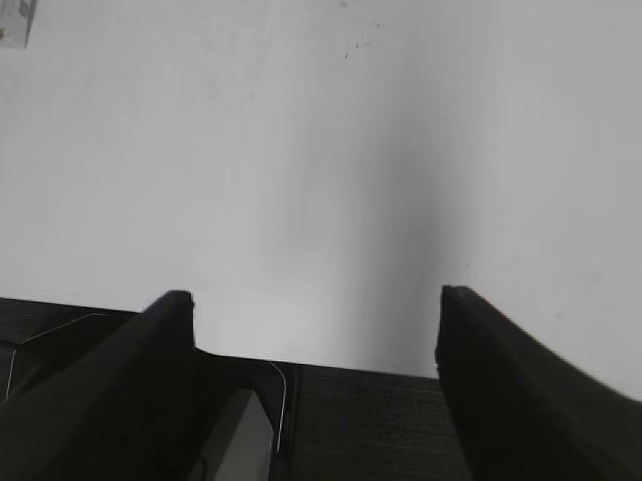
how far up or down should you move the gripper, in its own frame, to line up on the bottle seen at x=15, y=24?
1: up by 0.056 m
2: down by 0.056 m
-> 1: up by 0.056 m
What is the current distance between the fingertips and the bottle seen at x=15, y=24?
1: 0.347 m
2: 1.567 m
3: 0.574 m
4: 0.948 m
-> 1: 0.347 m
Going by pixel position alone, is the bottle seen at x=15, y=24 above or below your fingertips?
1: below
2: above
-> 2: above
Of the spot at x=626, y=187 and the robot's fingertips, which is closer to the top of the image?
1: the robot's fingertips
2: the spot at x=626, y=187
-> 2: the spot at x=626, y=187
